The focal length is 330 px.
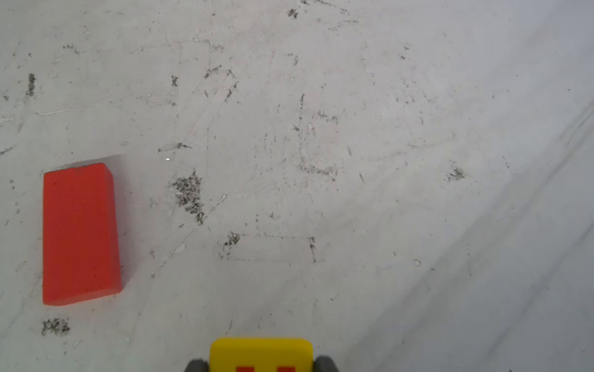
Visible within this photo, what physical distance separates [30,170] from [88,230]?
57 mm

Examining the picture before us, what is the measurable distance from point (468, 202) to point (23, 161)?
0.249m

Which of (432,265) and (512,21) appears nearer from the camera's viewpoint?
(432,265)

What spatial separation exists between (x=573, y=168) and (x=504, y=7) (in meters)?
0.125

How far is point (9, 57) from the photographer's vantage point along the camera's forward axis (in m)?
0.184

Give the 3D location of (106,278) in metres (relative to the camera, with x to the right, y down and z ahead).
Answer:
(-0.085, 0.038, 0.139)

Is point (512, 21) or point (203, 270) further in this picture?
point (512, 21)

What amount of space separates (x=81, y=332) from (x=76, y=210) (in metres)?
0.053

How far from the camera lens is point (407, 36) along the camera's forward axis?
244 mm

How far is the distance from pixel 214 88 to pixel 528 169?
0.645 ft

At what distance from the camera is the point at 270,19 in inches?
9.01

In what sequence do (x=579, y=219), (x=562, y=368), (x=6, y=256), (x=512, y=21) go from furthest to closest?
(x=512, y=21)
(x=579, y=219)
(x=562, y=368)
(x=6, y=256)

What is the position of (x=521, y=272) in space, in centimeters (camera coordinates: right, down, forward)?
(11.8, 4.3, 19.5)

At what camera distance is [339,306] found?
0.170 metres

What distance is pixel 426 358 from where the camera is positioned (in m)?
0.169

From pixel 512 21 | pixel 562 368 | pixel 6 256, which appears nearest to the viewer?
pixel 6 256

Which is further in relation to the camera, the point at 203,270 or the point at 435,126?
the point at 435,126

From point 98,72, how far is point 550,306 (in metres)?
0.281

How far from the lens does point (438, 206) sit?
7.88 inches

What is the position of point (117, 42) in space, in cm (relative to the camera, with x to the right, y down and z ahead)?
(-11.5, -8.6, 20.1)

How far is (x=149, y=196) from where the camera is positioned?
0.170 m

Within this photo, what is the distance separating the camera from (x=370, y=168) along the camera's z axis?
7.92 inches

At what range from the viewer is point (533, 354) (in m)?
0.180
